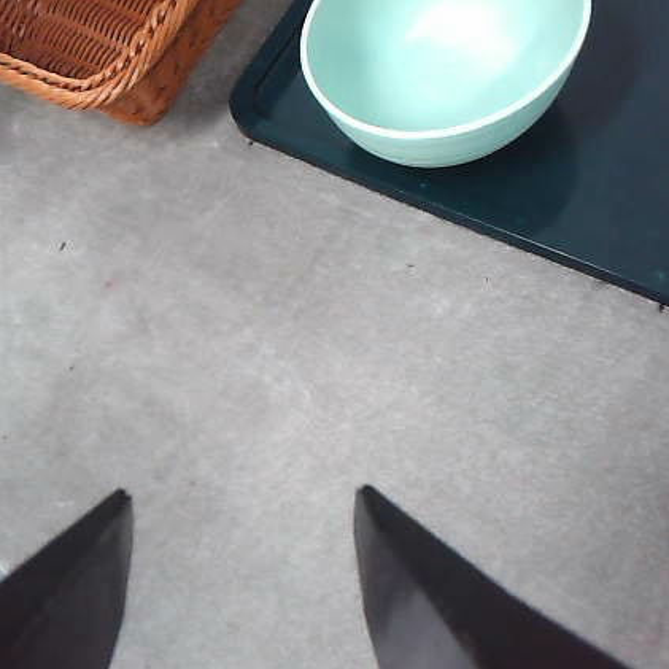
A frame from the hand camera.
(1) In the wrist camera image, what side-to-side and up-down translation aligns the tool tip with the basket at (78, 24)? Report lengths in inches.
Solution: left 4 inches / up 4 inches
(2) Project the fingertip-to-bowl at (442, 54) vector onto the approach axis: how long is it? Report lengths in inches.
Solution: 11 inches
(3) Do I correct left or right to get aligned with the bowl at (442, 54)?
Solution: right
